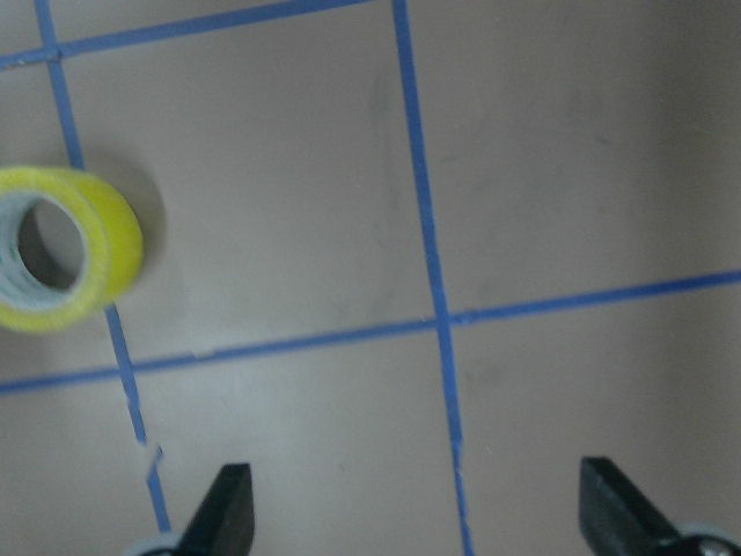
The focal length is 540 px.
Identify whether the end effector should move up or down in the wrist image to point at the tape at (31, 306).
Up.
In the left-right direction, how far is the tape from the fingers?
24.3 cm to the left.
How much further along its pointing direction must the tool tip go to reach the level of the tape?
About 20.4 cm.
